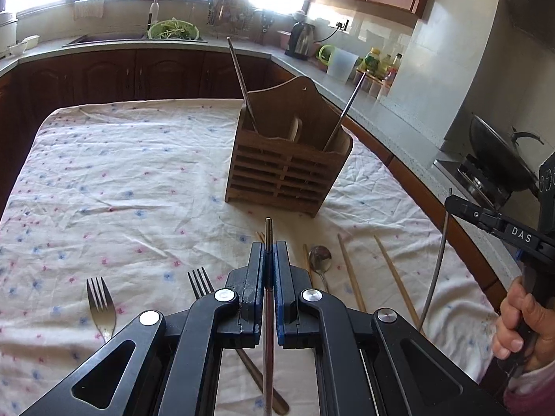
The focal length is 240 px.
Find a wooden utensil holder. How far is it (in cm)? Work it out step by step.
Location: (272, 171)
Edges: (282, 208), (304, 76)
Apparent size = √((304 - 282)² + (208 - 76)²) = 134 px
True size ≈ 19.0 cm
Depth = focal length · true size / apparent size = 240 · 19.0 / 134 = 34.0 cm
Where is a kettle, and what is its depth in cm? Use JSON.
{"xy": [300, 41], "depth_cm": 124.7}
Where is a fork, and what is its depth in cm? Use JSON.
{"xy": [101, 302], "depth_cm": 18.5}
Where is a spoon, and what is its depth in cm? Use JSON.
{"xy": [320, 256], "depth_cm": 29.6}
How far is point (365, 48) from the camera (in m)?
1.246
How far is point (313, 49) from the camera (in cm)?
132.6
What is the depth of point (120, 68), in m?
0.945
